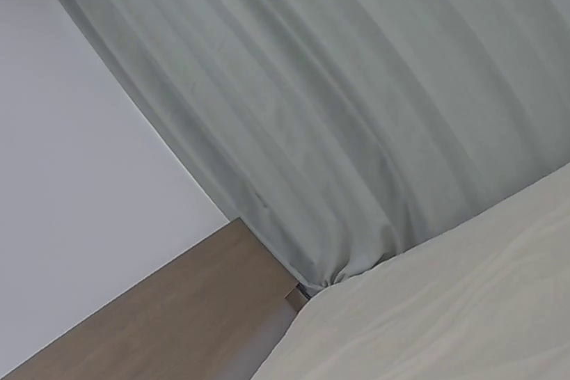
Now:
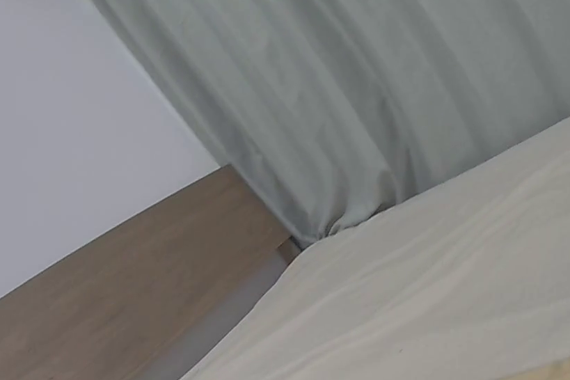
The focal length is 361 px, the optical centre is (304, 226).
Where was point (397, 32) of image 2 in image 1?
[396, 101]
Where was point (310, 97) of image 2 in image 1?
[316, 158]
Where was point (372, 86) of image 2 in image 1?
[373, 148]
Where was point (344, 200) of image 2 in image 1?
[348, 251]
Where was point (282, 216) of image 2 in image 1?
[290, 266]
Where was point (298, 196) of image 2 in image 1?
[304, 247]
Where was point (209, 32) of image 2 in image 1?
[219, 95]
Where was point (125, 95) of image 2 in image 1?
[137, 153]
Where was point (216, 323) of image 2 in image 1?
[235, 370]
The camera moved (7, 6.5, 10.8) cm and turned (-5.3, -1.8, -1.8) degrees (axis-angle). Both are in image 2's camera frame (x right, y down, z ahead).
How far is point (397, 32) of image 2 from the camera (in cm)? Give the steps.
In image 1: (396, 101)
Lens distortion: too large to triangulate
Estimated depth ≈ 90.8 cm
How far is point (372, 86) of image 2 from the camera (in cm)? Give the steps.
In image 1: (373, 148)
Lens distortion: too large to triangulate
Estimated depth ≈ 106.6 cm
